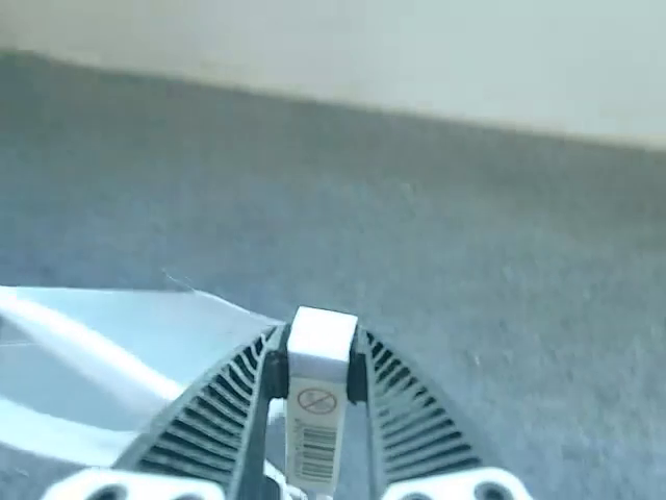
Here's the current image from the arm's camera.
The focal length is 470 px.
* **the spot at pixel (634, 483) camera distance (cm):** 27.9
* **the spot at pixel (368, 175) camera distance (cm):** 45.2
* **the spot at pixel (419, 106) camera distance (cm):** 49.0
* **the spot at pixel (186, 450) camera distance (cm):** 8.3
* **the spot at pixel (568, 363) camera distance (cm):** 32.7
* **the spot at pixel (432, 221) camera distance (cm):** 41.2
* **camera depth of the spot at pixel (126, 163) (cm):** 49.8
